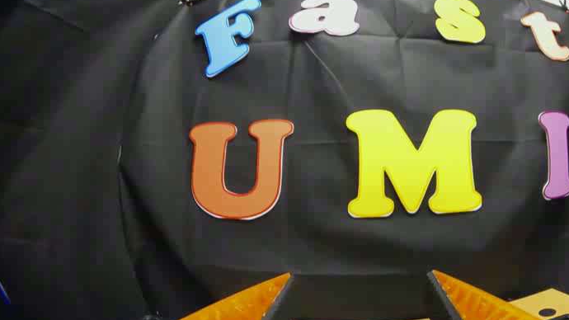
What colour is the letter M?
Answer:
The letter M is yellow.
From where the camera sits, does the spot at <443, 154> lie nearer than the spot at <301, 11>?
Answer:
Yes
distance camera the spot at <467, 82>
Reply in plain English.
Answer:
Maybe 24in.
The spot at <397, 204> is how far from the camera? Reply in plain English.
Answer:
Approximately 23in.
Say which is more distant from the camera: the black cloth wall seen at <375, 232> or the spot at <418, 13>. Reply in plain English.
Answer:
The spot at <418, 13> is the more distant one.
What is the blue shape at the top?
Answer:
It is a cut-out letter F.
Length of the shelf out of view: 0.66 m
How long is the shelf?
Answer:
0.66 m
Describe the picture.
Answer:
Colourful cut-out letters are fixed to a wrinkled black cloth, with two orange gripper fingers at the bottom edge.
